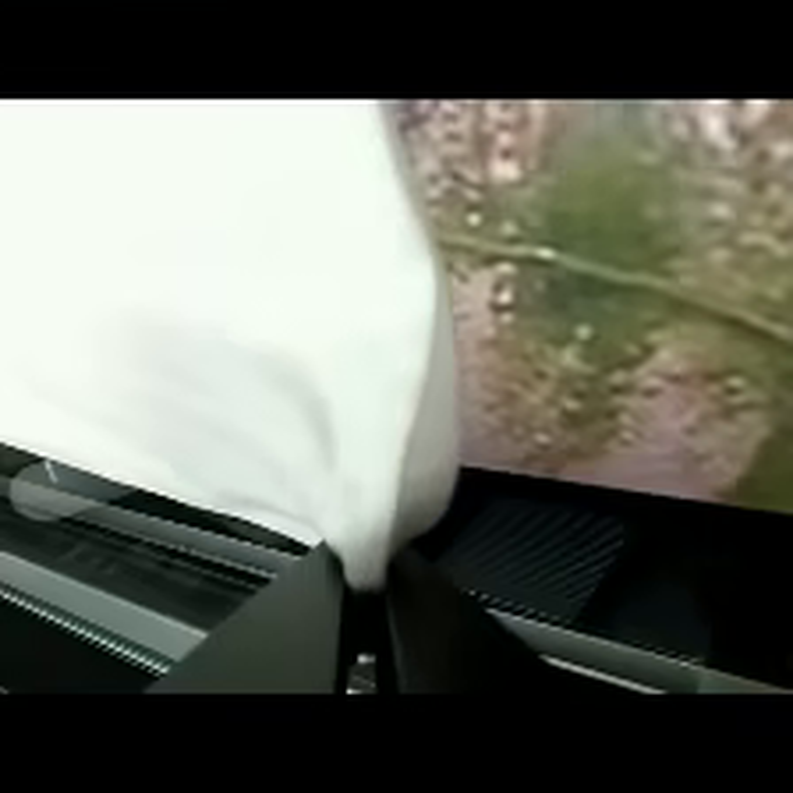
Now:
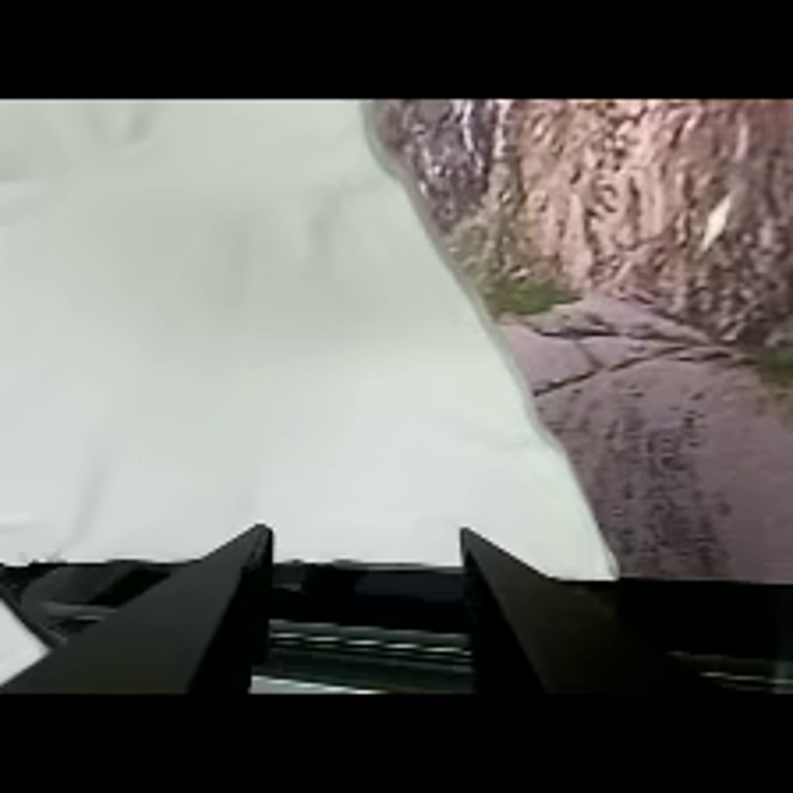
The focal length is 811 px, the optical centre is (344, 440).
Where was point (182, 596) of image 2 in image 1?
on the gripper
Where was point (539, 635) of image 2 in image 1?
on the gripper
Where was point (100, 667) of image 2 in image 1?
on the gripper
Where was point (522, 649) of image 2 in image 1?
on the gripper
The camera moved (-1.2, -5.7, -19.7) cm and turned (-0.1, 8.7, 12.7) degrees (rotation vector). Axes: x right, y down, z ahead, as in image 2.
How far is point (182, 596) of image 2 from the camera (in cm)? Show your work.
Match in image 1: it moves with the camera, so can't triangulate
Depth by eye: about 12.7 cm
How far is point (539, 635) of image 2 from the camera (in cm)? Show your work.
Match in image 1: it moves with the camera, so can't triangulate
Depth by eye: about 11.6 cm
